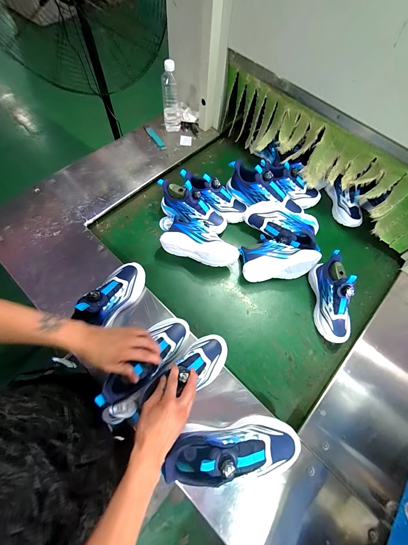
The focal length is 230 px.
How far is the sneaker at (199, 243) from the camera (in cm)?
70.5
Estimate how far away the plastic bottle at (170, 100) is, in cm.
85.0
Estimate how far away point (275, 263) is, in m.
0.663
